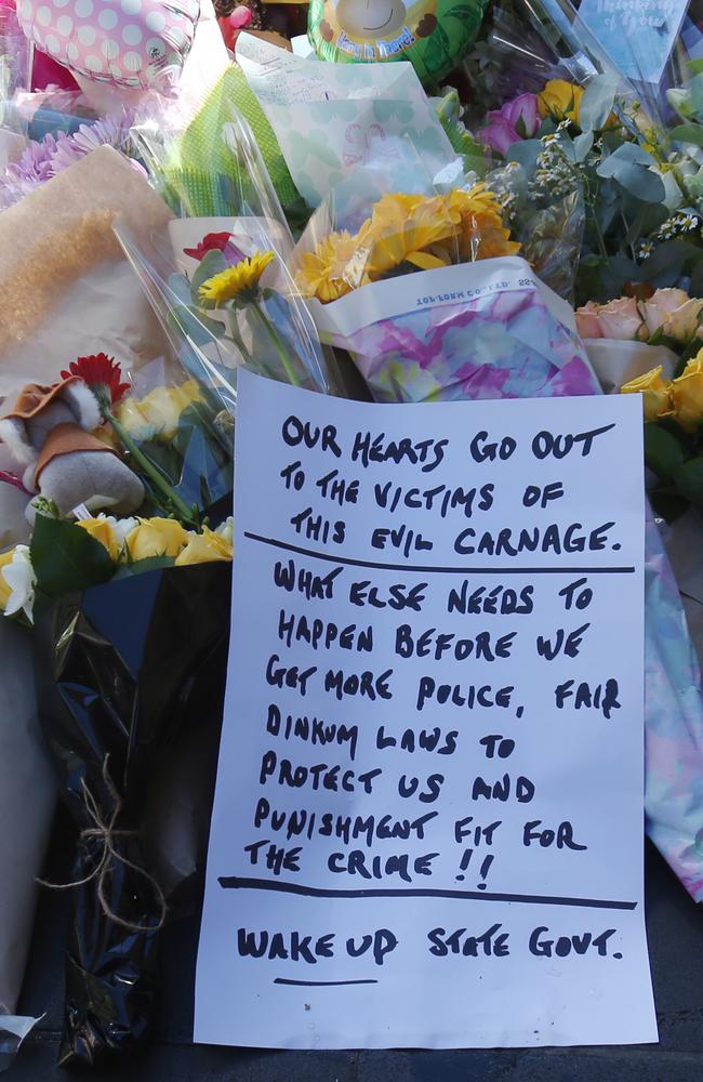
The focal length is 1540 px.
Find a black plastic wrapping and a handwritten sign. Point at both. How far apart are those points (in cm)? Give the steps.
Black plastic wrapping: at (113, 762), depth ≈ 101.0 cm
Handwritten sign: at (433, 729), depth ≈ 103.2 cm
Gap in the image plane ≈ 21.2 cm
Depth gap = 103.2 − 101.0 = 2.2 cm
Distance = √(gap in the image plane² + depth gap²) = √(21.2² + 2.2²) = 21.3 cm
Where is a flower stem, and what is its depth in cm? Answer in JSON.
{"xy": [150, 470], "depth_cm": 112.6}
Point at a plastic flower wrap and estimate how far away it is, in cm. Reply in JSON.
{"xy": [440, 302], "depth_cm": 109.6}
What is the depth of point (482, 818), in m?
1.01
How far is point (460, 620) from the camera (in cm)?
104.8
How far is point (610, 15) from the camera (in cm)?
147.9
